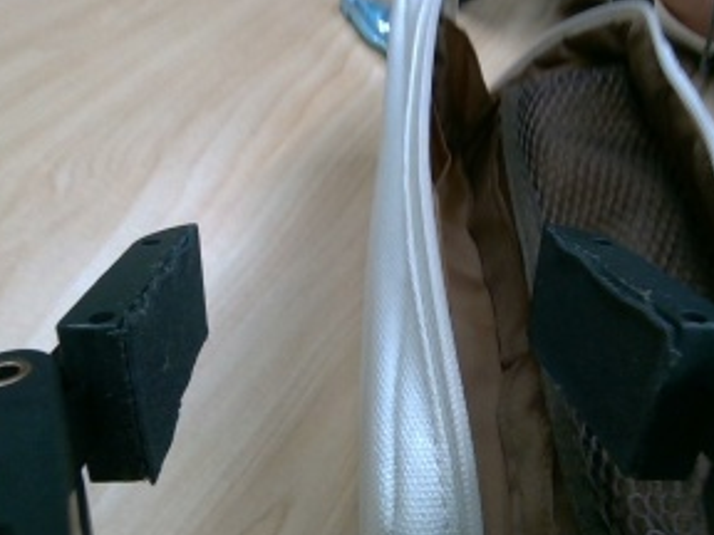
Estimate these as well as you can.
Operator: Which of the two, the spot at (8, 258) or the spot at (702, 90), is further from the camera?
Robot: The spot at (702, 90)
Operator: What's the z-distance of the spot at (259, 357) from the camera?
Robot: 0.198m
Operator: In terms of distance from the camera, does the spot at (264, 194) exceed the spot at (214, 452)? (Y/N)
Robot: Y
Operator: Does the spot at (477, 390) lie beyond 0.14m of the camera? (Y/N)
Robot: Y
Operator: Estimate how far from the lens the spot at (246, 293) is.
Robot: 0.213m
